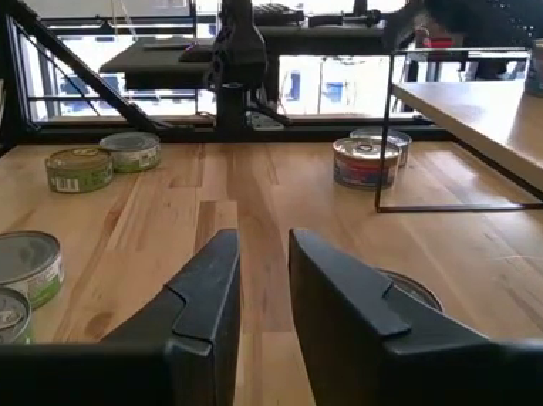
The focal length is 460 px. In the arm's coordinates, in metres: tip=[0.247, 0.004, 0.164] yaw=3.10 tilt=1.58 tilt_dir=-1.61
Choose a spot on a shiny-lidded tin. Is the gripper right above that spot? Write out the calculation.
Shiny-lidded tin: at (13, 260)
Going straight down, the gripper lands: below the picture
Gap right in the picture ≈ -0.188 m
Gap up in the picture ≈ 0.235 m
Picture right, in the arm's axes = (cos(yaw), sin(yaw)) = (cos(3.10), sin(3.10)) = (-0.999, 0.042)
Picture up, in the arm's axes = (-sin(yaw), cos(yaw)) = (-0.042, -0.999)
Move = gap right × picture right + gap up × picture up = -0.188 × (-0.999, 0.042) + 0.235 × (-0.042, -0.999) = (0.178, -0.243) m
Target = tip + move = (0.247, 0.004) + (0.178, -0.243) = (0.425, -0.239) m
Distance to move = √(0.178² + (-0.243)²) = 0.301 m
Lined up (within 0.02 m)? 0.301 ≥ 0.02, so no
